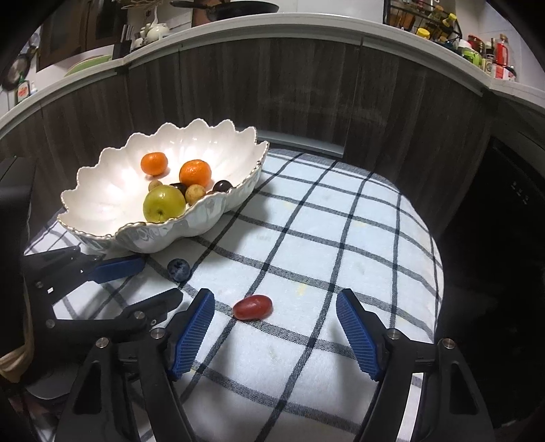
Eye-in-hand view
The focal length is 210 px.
Since the white scalloped bowl located at (102, 190) won't move, the red grape must go to the left in the image to meet it.
The direction the blueberry must move sideways to be horizontally centred in the image is right.
The depth of the white scalloped bowl located at (102, 190) relative to the red grape, from the camera's perspective: farther.
From the camera's view, relative to the blueberry, the blue-and-white checked cloth located at (324, 245) is on the right.
Considering only the image's vertical axis, the way the blueberry lies from the white scalloped bowl located at (102, 190) is down.
The answer for where the red grape is vertically in the image relative to the white scalloped bowl located at (102, 190) is down.
